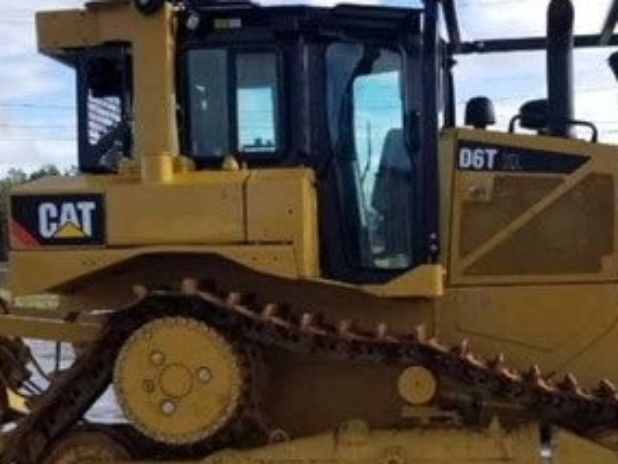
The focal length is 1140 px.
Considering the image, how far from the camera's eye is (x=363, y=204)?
6062 millimetres

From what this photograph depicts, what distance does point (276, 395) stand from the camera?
20.2ft

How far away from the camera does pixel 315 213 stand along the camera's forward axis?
19.3 ft

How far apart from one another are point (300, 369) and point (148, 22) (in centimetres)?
198

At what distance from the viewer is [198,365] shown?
18.4 feet

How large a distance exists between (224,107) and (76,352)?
1507 mm

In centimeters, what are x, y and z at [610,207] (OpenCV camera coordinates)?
(162, -14, 606)

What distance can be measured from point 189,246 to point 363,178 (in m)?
1.01

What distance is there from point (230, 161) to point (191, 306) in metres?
0.80

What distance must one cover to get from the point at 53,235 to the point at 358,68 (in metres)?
1.81

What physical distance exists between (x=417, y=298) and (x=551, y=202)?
0.90 m

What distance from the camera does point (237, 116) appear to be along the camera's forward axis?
20.2ft

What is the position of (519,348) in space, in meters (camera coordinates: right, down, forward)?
(1.15, 0.63, 6.12)

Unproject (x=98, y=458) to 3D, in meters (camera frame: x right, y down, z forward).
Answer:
(-1.07, 1.15, 5.81)

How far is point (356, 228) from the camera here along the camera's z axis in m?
6.03

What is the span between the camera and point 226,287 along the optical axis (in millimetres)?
5961

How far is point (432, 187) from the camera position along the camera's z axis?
602 centimetres

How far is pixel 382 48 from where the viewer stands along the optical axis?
241 inches
